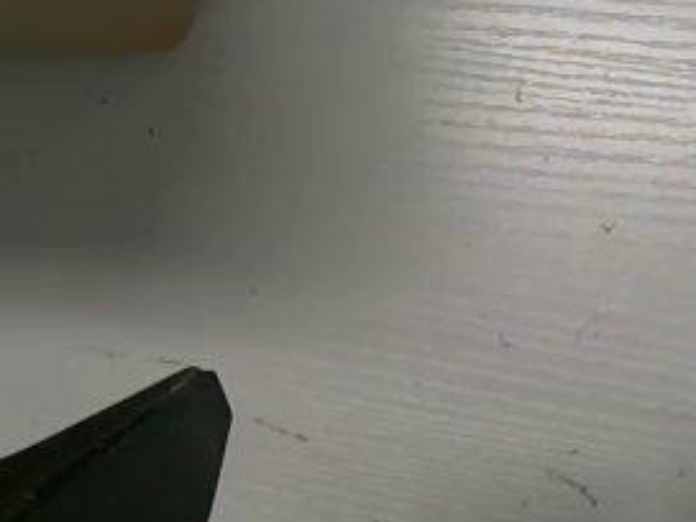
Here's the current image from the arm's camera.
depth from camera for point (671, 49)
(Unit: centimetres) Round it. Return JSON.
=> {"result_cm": 24}
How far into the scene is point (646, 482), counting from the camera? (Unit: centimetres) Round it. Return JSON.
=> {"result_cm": 24}
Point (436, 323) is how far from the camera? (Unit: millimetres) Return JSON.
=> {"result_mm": 262}
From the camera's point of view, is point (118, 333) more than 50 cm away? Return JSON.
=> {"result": false}
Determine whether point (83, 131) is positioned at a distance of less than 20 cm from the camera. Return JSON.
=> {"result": false}
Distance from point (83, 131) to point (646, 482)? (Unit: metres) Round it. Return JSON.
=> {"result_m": 0.18}
